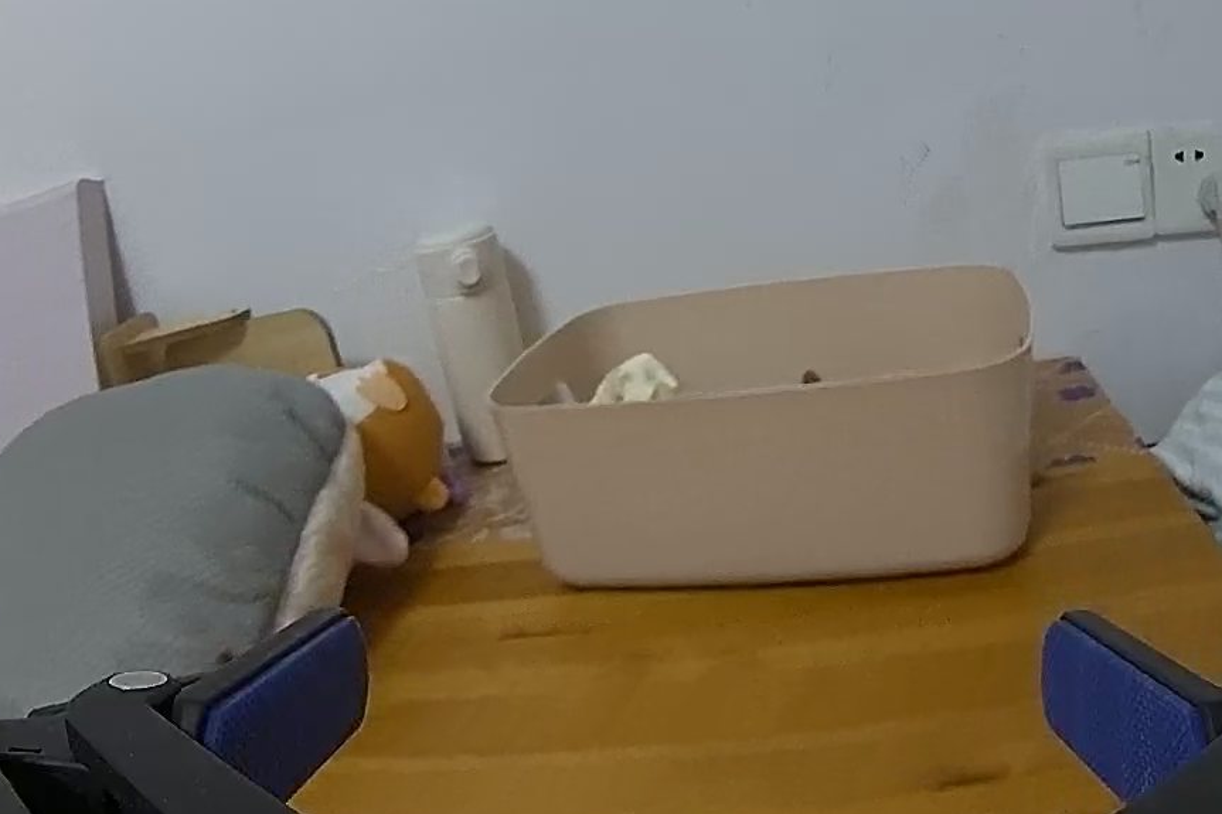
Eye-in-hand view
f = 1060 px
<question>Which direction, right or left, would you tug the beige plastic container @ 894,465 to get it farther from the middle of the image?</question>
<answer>Right.</answer>
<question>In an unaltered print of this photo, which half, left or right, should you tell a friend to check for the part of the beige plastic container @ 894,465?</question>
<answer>Right.</answer>
